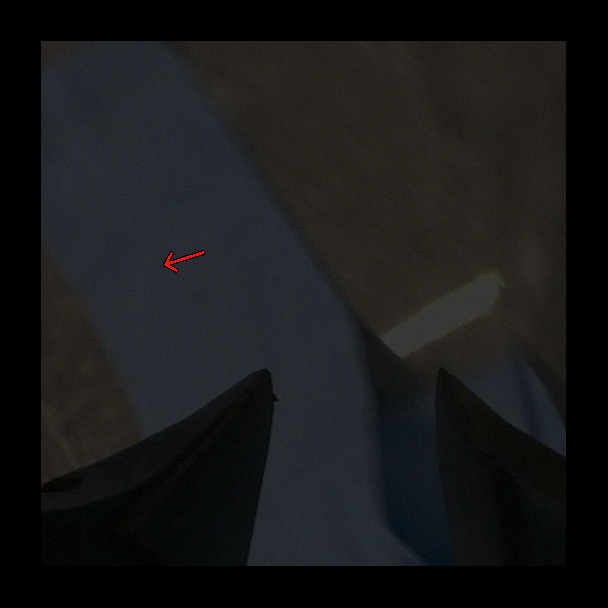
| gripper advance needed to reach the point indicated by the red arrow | 14 cm. |
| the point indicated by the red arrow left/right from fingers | 11 cm to the left. |
